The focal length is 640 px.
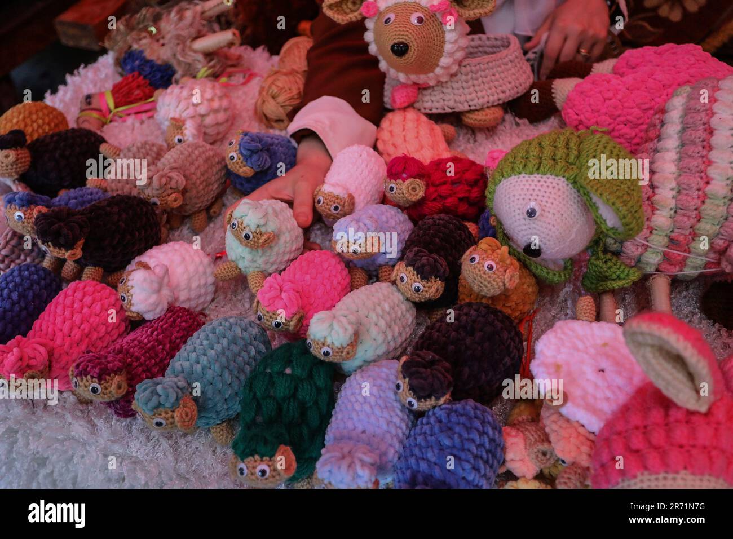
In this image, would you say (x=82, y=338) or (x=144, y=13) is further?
(x=144, y=13)

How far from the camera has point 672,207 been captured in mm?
765

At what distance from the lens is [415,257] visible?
76cm

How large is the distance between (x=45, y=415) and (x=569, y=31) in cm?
101

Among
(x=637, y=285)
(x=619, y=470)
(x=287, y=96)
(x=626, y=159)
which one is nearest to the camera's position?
(x=619, y=470)

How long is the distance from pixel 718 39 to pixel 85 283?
121 cm

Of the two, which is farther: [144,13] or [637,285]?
[144,13]

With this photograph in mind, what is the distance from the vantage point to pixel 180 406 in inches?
27.1

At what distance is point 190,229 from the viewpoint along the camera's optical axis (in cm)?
104

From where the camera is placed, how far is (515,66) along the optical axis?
1062mm

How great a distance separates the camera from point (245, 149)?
961 millimetres

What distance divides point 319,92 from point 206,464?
652mm

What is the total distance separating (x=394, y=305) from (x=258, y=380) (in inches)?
7.3

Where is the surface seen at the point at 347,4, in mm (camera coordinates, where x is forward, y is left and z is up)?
(1003, 30, 414)

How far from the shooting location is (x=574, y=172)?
0.72 metres

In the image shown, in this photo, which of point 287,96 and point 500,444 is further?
point 287,96

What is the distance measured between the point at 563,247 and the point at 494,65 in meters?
0.42

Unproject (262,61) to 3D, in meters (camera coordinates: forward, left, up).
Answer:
(1.40, 0.23, 0.45)

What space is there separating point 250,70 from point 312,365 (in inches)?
33.0

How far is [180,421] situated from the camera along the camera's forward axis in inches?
27.0

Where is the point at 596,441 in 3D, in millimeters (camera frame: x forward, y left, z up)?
(631, -226, -169)

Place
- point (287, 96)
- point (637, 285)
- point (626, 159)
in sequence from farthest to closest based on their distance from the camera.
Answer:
point (287, 96), point (637, 285), point (626, 159)

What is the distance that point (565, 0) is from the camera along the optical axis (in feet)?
3.88
